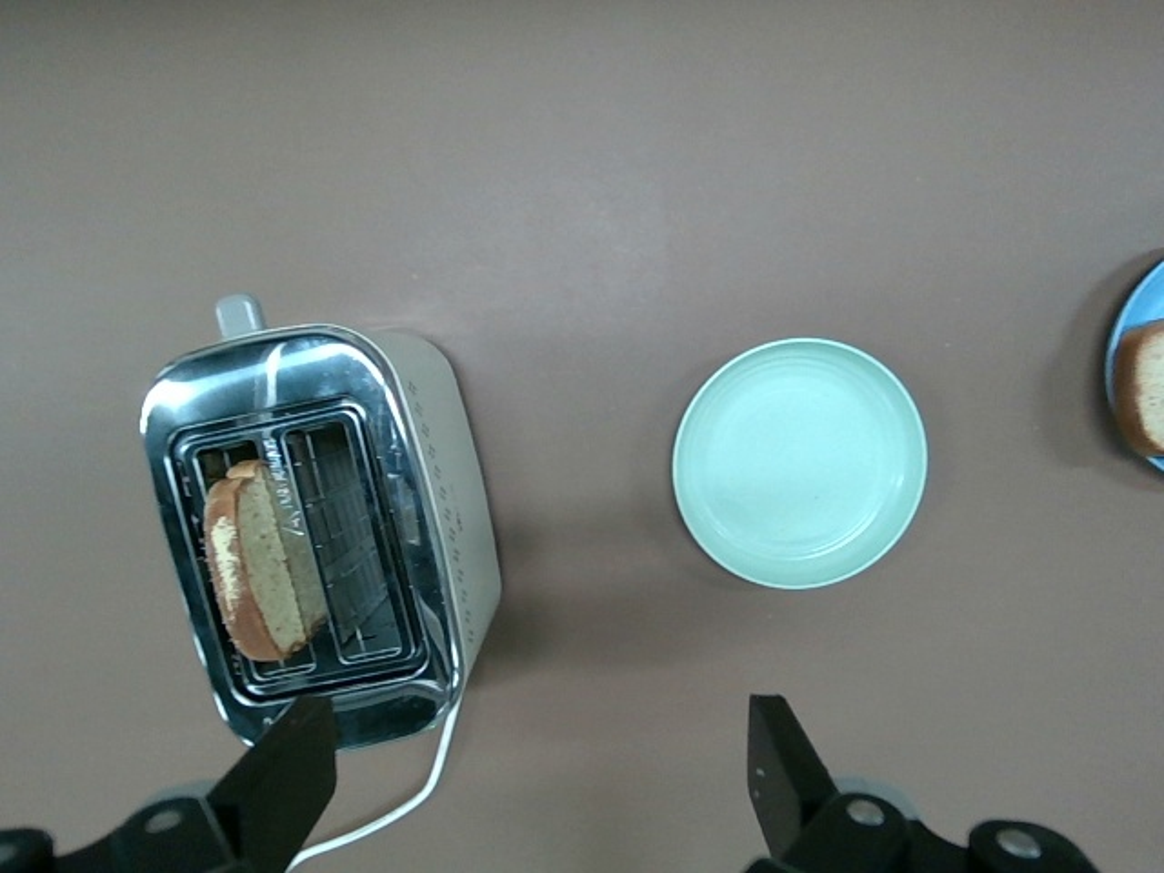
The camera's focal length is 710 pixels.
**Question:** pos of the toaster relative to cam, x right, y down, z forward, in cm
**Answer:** (-12.9, -1.5, 38.8)

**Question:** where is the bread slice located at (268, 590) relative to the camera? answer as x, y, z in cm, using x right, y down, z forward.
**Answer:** (-16.7, 7.6, 36.7)

